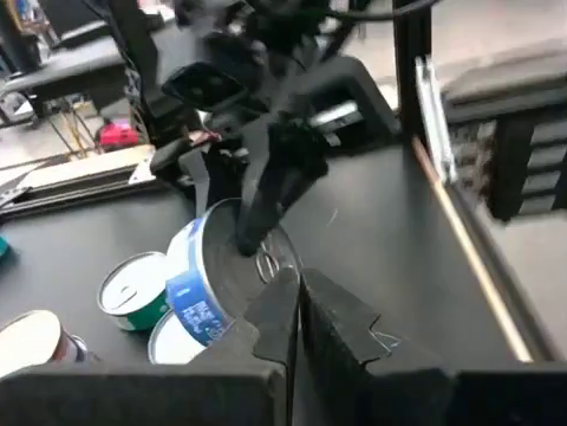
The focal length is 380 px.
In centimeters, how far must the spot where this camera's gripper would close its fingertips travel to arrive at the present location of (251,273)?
10.9

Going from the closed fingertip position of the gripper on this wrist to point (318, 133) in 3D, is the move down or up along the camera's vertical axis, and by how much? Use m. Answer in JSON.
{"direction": "up", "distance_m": 0.069}

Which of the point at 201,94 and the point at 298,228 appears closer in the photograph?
the point at 201,94

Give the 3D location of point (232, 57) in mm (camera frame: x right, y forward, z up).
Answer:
(-32, 234, 96)

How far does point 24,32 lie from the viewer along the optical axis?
872mm

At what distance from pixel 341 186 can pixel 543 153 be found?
11.12 inches

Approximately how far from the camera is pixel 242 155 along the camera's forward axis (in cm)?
27.2

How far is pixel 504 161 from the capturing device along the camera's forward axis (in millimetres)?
541

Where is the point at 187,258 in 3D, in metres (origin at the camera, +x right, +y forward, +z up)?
(-0.049, 0.192, -0.023)

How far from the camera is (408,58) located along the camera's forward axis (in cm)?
47.5

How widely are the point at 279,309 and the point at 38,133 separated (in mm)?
4339

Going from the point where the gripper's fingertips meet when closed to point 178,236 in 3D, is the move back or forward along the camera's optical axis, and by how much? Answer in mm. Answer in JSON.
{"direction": "forward", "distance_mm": 97}

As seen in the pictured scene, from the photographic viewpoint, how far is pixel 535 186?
565 mm

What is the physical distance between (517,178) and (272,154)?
1.546 ft

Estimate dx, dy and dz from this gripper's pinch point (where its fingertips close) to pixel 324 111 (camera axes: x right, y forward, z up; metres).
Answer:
(0.020, 0.118, 0.080)

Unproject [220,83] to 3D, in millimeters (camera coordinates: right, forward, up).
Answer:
(-41, 245, 83)

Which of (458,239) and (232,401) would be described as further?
(458,239)

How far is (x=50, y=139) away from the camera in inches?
133.15

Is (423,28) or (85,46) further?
(85,46)

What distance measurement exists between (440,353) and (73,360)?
0.303m

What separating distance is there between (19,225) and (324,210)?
0.523 meters

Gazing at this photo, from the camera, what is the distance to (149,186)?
0.604 metres

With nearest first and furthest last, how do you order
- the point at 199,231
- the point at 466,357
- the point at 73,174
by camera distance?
the point at 199,231, the point at 466,357, the point at 73,174

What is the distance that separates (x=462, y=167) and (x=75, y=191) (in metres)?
0.631

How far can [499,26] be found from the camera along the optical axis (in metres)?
2.818

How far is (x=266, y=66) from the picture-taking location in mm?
262

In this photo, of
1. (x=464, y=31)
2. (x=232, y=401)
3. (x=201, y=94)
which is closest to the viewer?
(x=232, y=401)
